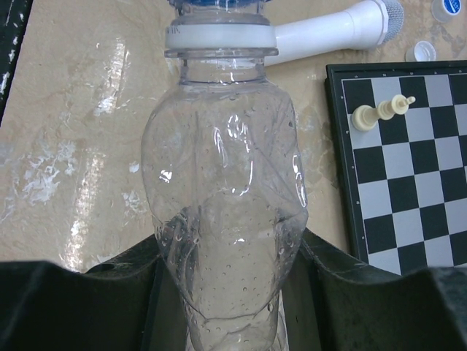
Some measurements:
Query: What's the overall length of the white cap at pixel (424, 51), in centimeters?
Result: The estimated length of the white cap at pixel (424, 51) is 3.2 cm.
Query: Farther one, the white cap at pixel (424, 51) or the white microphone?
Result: Checking the white cap at pixel (424, 51) against the white microphone, the farther from the camera turns out to be the white cap.
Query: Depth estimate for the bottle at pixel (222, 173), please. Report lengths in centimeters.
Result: The bottle at pixel (222, 173) has a depth from the camera of 7.2 cm.
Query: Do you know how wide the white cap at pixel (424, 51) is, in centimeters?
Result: The white cap at pixel (424, 51) measures 2.2 cm across.
